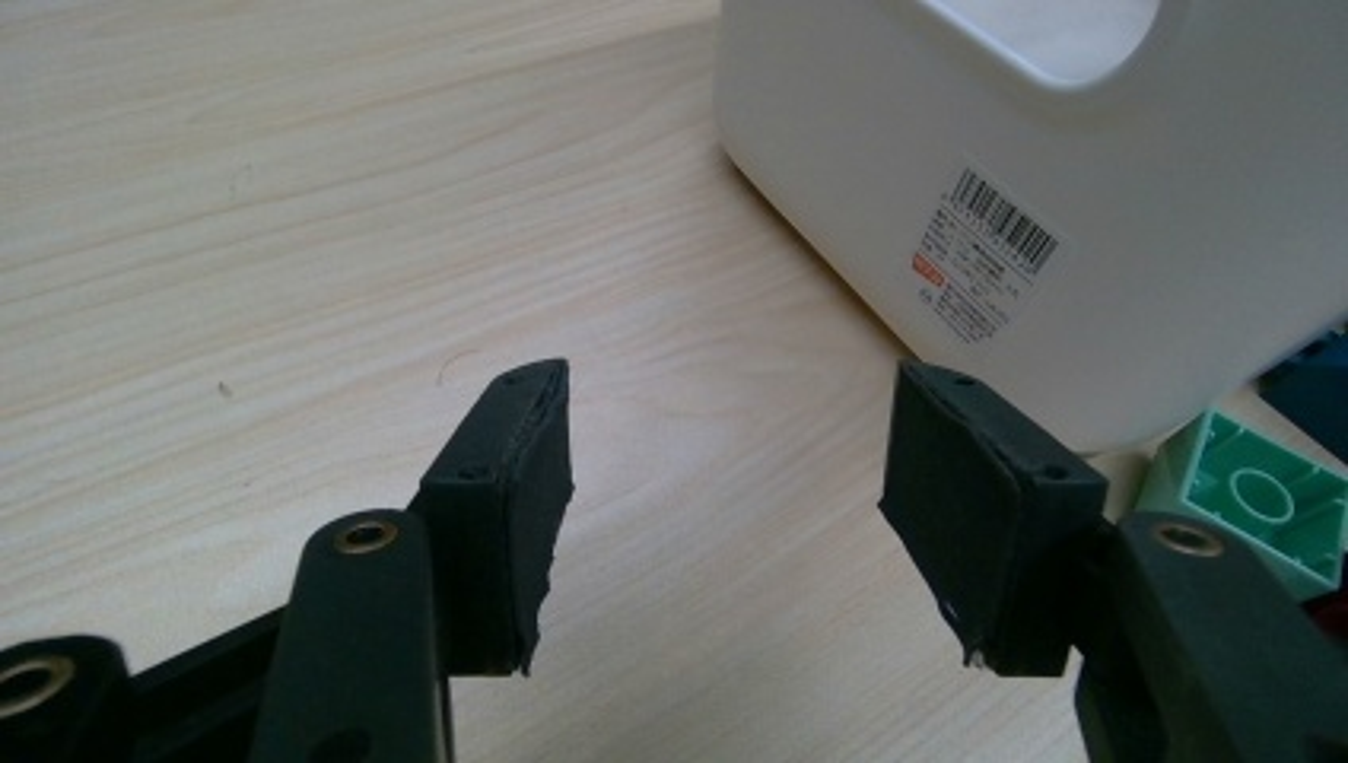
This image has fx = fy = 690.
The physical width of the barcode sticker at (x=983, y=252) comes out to three centimetres.
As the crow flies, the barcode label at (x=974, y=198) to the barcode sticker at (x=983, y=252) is one centimetre.
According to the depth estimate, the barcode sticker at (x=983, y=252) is fourteen centimetres from the camera.
